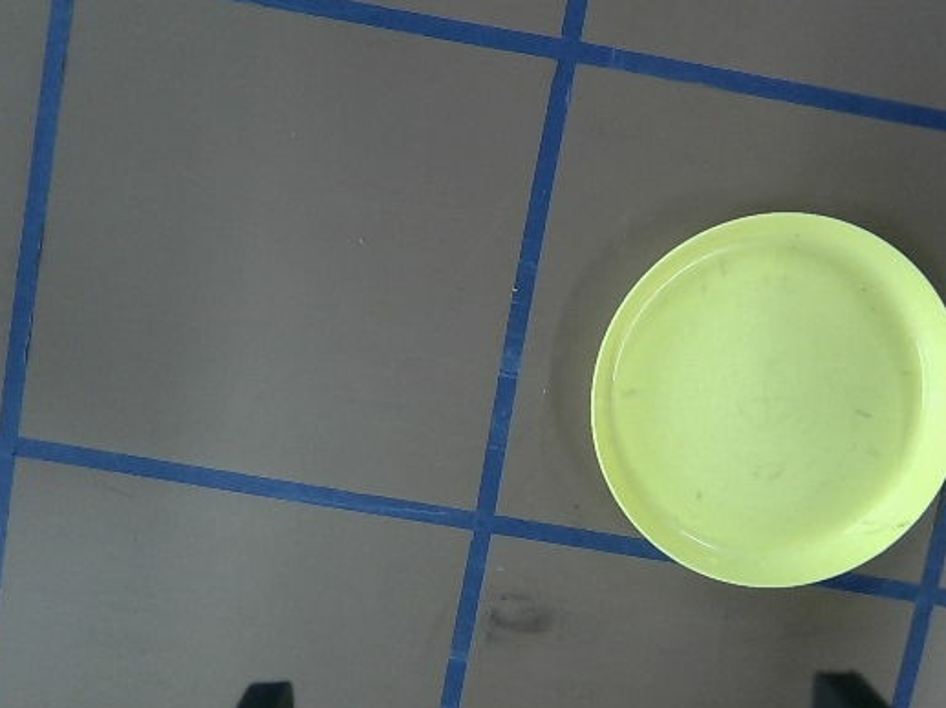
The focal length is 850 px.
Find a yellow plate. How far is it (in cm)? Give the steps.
Position in the image: (778, 375)
Opposite edges: (777, 213), (777, 584)
Apparent size = 584 − 213 = 371 px
Physical size ≈ 18.3 cm
Depth = focal length × physical size ÷ apparent size = 850 × 18.3 ÷ 371 = 41.9 cm
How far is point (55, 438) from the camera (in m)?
0.421
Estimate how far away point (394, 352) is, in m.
0.419
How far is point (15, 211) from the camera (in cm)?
40.8
